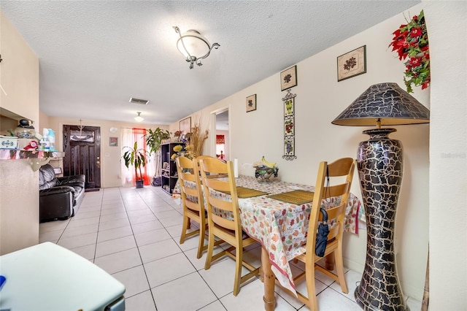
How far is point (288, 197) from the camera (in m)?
1.447
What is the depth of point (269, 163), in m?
2.243
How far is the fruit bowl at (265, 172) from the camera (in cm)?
216.8
